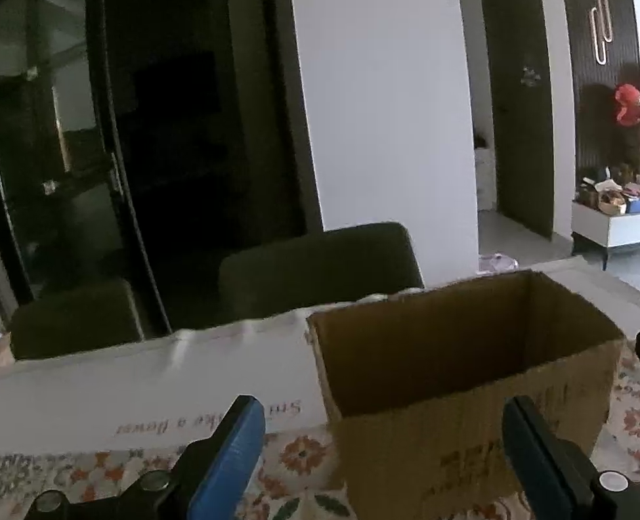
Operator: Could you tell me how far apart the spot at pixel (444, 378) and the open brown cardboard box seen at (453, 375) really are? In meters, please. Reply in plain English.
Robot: ~0.01 metres
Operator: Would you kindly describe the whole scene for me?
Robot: This is an indoor room with a table covered by a floral-patterned cloth, on which a brown cardboard box stands between two dark gripper fingers. Dark chairs are lined up on the far side of the table. Behind them are a dark glass-panelled area, a pale wall, and a doorway area with a white cabinet holding assorted items.
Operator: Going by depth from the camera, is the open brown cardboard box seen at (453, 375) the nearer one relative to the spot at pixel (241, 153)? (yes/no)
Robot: yes
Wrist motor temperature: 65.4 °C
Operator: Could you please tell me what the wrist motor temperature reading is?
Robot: The wrist motor temperature reading is 65.4 °C.
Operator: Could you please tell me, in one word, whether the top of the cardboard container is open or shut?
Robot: Open
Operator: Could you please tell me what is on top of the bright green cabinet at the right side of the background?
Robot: The cabinet there is actually white rather than bright green, and it has various small items on top.
